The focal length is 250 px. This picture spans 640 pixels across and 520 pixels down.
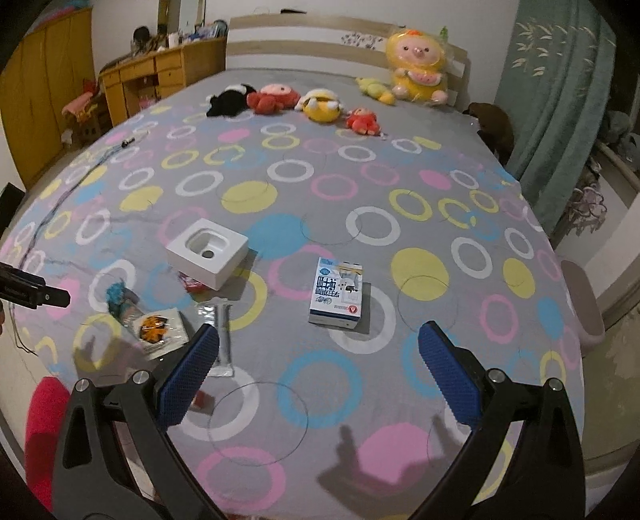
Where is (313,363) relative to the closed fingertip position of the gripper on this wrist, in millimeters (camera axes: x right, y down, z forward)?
(-10, 94, 154)

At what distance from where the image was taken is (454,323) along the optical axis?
0.333 meters

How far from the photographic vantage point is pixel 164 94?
1278mm

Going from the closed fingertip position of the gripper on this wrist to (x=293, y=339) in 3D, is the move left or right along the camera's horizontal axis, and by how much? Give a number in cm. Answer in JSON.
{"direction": "left", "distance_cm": 3.6}

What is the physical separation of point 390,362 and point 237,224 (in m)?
0.331

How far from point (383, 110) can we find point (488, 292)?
948 mm

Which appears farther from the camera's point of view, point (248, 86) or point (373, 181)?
point (248, 86)

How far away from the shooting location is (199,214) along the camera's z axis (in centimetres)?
42.2

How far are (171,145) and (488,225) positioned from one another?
925mm

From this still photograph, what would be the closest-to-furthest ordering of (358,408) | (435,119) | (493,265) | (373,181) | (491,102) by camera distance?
(358,408) → (493,265) → (373,181) → (435,119) → (491,102)

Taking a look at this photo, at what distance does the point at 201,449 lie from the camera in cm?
19.2

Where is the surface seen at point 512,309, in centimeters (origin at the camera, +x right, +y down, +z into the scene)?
(36.3, 9.8, 35.5)

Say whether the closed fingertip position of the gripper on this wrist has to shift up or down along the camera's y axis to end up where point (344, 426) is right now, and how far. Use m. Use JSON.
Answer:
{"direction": "down", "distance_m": 0.158}

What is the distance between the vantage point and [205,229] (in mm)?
351

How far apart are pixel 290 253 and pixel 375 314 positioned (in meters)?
0.162

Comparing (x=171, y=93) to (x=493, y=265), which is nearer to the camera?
(x=493, y=265)

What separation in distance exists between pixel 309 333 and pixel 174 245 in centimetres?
22.3

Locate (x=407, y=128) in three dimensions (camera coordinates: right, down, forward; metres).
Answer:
(0.348, -0.517, 0.848)

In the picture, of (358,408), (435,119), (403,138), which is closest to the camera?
(358,408)

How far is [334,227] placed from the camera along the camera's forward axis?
1.433 feet

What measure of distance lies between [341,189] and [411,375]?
38.6cm

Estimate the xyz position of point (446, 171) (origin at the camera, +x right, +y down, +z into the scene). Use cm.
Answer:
(38.0, -25.8, 64.4)

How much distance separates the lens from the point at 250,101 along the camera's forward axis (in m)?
0.748

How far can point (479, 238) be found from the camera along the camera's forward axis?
467 mm

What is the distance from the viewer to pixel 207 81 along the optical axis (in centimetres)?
118.9

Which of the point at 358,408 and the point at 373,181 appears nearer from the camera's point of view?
the point at 358,408

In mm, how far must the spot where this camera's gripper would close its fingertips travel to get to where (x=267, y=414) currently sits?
188
